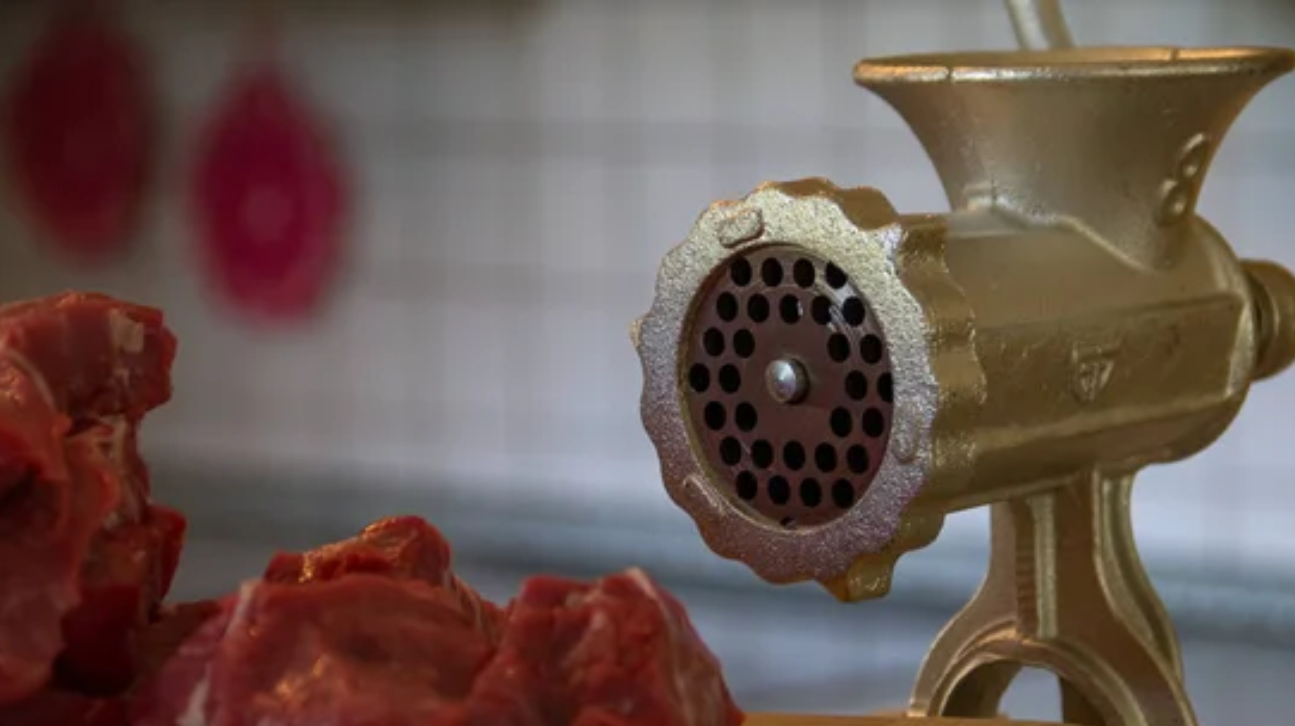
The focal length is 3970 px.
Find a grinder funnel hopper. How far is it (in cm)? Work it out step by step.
Position in the image: (1078, 130)
Edge pixels: (858, 82), (1222, 134)
Size in the image = sqrt((1222 - 858)^2 + (134 - 82)^2) = 368 px
Real size: about 7.6 cm
Depth = focal length * real size / size in the image = 3970 * 7.6 / 368 = 82.0 cm
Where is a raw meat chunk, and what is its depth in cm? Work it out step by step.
Position in the image: (428, 710)
Edge pixels: (132, 715), (734, 705)
Size in the image = sqrt((734 - 132)^2 + (715 - 705)^2) = 602 px
Real size: about 11.0 cm
Depth = focal length * real size / size in the image = 3970 * 11.0 / 602 = 72.5 cm
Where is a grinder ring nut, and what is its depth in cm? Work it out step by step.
Position in the image: (794, 380)
Edge pixels: (794, 581), (803, 180)
Size in the image = sqrt((803 - 794)^2 + (581 - 180)^2) = 401 px
Real size: about 7.8 cm
Depth = focal length * real size / size in the image = 3970 * 7.8 / 401 = 77.2 cm
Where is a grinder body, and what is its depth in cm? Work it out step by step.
Position in the image: (985, 359)
Edge pixels: (842, 595), (1164, 51)
Size in the image = sqrt((1164 - 842)^2 + (595 - 51)^2) = 632 px
Real size: about 12.8 cm
Depth = focal length * real size / size in the image = 3970 * 12.8 / 632 = 80.4 cm
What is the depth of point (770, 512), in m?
0.784
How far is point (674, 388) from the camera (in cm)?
78.9
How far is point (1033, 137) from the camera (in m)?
0.821
